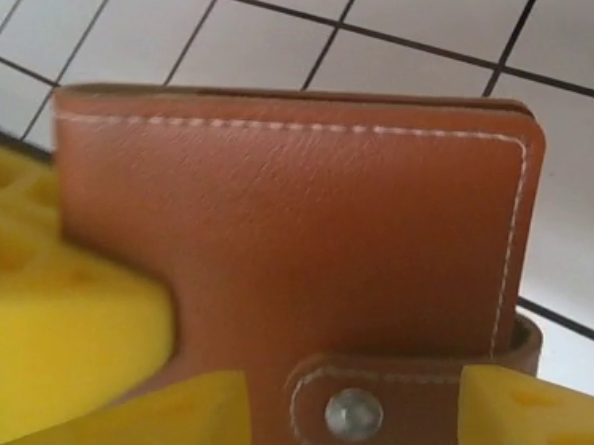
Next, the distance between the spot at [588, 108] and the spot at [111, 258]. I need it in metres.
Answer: About 0.238m
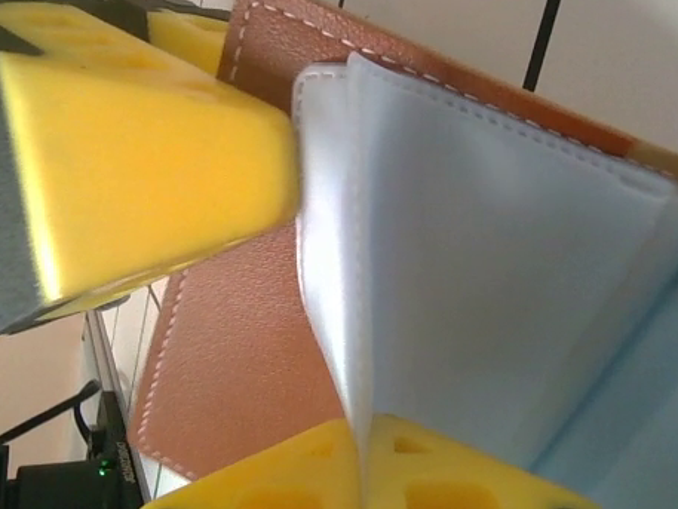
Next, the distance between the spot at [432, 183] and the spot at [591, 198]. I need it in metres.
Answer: About 0.024m
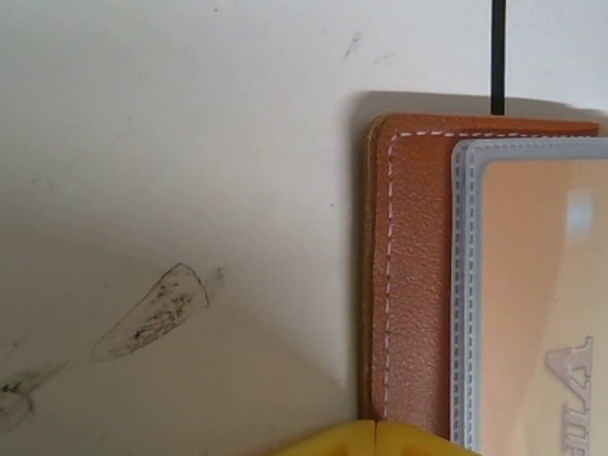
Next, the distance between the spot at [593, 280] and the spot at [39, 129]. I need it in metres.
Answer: About 0.095m
